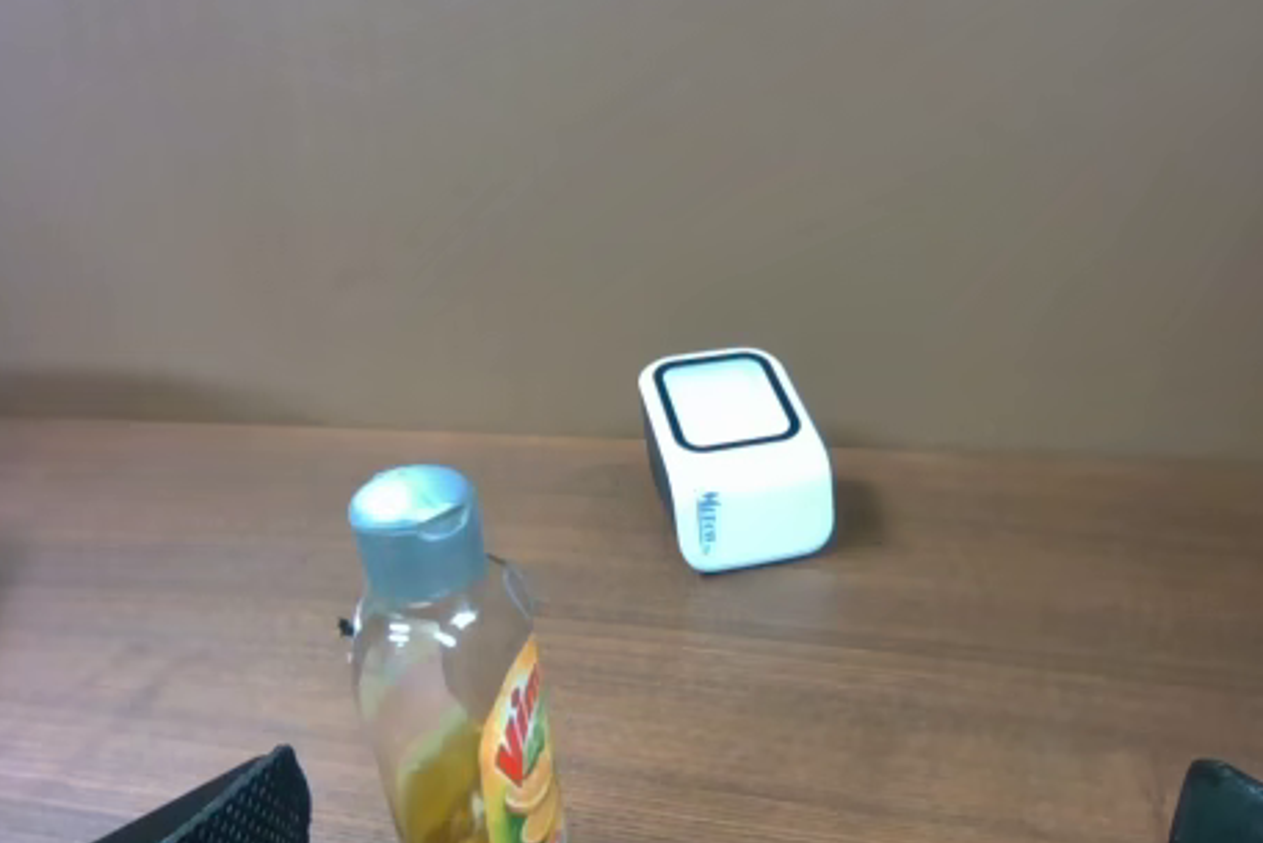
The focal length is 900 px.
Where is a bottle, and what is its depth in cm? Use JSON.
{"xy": [451, 695], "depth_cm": 22.8}
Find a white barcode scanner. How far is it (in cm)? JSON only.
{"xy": [739, 457], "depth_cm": 48.3}
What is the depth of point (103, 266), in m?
0.702
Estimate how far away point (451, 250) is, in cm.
63.1
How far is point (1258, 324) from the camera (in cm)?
54.1
